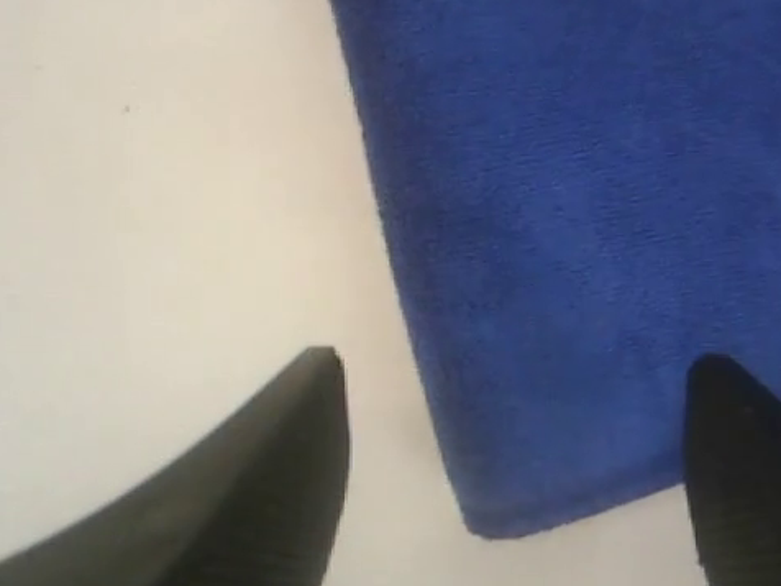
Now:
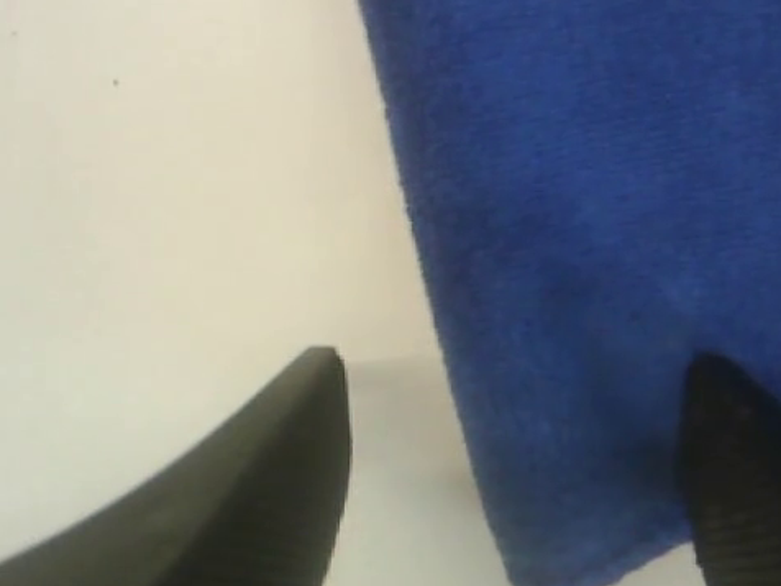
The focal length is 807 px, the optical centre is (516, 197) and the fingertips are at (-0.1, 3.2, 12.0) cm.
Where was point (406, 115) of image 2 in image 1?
[378, 136]
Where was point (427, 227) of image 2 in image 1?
[393, 225]
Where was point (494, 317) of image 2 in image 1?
[445, 298]
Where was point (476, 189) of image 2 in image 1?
[433, 195]
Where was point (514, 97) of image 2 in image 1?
[465, 124]
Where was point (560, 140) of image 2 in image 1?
[503, 159]
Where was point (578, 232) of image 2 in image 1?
[520, 235]
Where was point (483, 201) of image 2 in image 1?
[438, 204]
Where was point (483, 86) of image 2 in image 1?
[440, 114]
